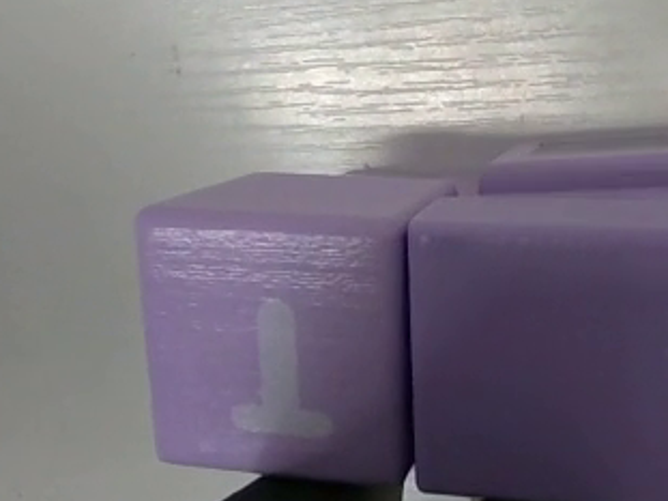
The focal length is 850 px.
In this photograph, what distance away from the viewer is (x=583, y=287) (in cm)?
7.7

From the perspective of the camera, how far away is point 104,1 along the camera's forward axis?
0.508 ft

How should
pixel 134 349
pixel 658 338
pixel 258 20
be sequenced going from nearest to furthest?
pixel 658 338
pixel 258 20
pixel 134 349

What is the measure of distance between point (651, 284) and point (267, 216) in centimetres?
3.9

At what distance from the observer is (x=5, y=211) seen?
0.173 meters

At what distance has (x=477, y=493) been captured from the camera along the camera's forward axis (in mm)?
86

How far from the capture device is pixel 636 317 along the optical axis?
0.250 ft

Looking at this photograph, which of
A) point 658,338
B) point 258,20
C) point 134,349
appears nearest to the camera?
point 658,338

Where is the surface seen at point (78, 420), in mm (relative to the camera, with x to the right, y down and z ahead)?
(-51, 35, 179)

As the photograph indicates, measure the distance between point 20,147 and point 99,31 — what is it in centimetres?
2.8

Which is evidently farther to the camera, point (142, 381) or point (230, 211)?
point (142, 381)

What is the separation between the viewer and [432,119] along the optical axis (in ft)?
0.456

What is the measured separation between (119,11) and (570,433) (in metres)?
0.112

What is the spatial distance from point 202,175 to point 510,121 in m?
0.056

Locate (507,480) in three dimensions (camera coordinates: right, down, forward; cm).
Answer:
(1.8, 2.4, 8.4)

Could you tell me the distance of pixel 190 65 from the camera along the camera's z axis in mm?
152

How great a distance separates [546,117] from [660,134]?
0.019 m

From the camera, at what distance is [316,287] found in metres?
0.086

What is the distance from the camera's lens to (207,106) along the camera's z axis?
15.3 centimetres

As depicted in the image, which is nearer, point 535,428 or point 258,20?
point 535,428

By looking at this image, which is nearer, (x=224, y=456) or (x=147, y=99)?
(x=224, y=456)

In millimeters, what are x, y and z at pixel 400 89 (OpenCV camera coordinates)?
(11, -26, 140)
